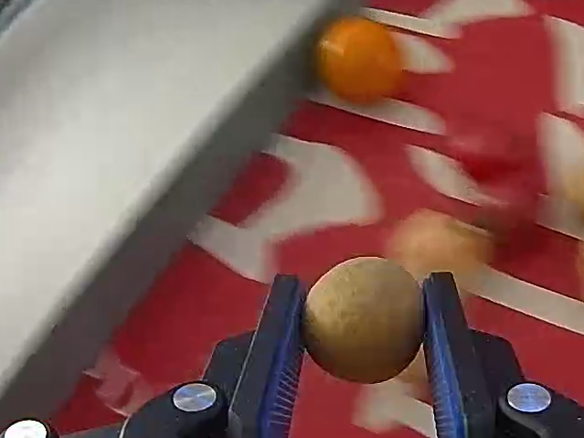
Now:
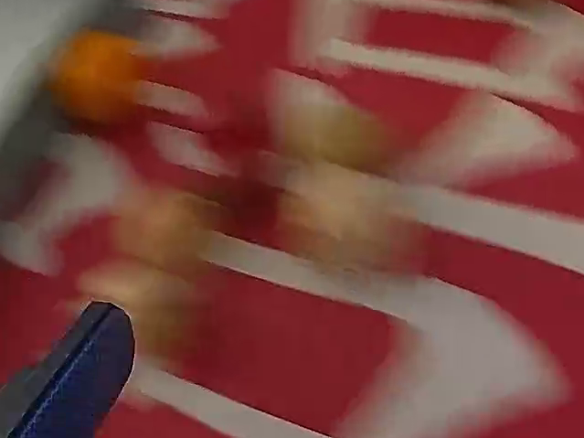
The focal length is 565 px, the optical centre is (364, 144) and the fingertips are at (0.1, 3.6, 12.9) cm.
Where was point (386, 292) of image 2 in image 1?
out of view
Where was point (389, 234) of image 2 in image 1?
out of view
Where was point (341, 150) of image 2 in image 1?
out of view
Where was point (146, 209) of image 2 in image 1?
[394, 226]
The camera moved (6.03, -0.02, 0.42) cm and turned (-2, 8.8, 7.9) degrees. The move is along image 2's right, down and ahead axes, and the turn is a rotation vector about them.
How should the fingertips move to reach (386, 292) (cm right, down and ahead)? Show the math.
In image 1: out of view, so can't triangulate
Estimated depth ≈ 15.7 cm
Right of the camera = (x − centre x) × depth / focal length = (386 − 364) × 15.7 / 565 = 0.6 cm
Down from the camera = (y − centre y) × depth / focal length = (292 − 144) × 15.7 / 565 = 4.1 cm
Offset = (right, down, depth) − fingertips = (0.6, 4.1, 15.7) − (0.1, 3.6, 12.9) = (0.5, 0.5, 2.8) cm
Between the fingers? no
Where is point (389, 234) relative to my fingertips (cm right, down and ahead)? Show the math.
In image 1: out of view, so can't triangulate
Estimated depth ≈ 14.8 cm
Right of the camera = (x − centre x) × depth / focal length = (389 − 364) × 14.8 / 565 = 0.7 cm
Down from the camera = (y − centre y) × depth / focal length = (234 − 144) × 14.8 / 565 = 2.4 cm
Offset = (right, down, depth) − fingertips = (0.7, 2.4, 14.8) − (0.1, 3.6, 12.9) = (0.6, -1.2, 1.9) cm
Between the fingers? no
